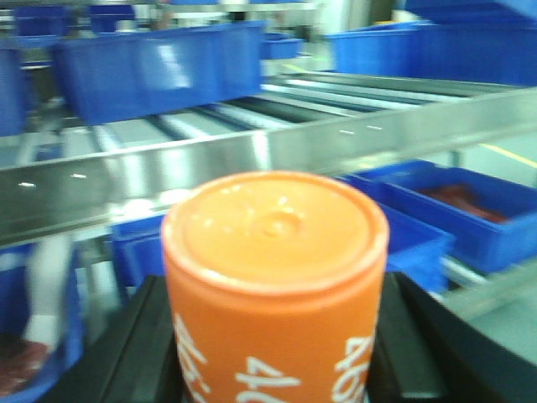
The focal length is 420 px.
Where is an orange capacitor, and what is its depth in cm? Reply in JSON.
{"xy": [274, 278], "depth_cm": 7.4}
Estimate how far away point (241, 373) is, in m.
0.079
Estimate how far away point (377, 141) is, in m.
0.783
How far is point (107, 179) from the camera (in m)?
0.584
